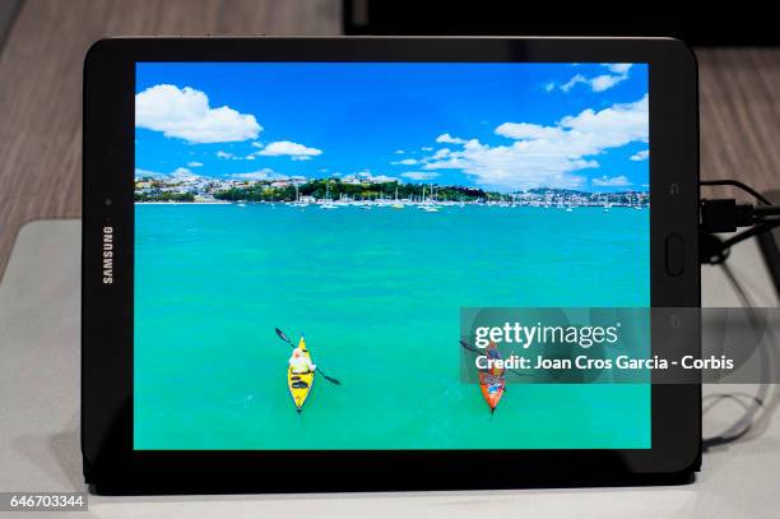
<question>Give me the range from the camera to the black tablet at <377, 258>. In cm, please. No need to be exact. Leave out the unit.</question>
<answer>34</answer>
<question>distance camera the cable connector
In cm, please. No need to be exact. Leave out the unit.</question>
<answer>37</answer>
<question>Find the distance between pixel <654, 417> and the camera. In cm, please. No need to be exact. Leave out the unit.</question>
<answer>33</answer>
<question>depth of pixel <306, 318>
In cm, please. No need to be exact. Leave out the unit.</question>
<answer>34</answer>
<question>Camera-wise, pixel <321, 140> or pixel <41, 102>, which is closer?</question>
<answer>pixel <321, 140></answer>
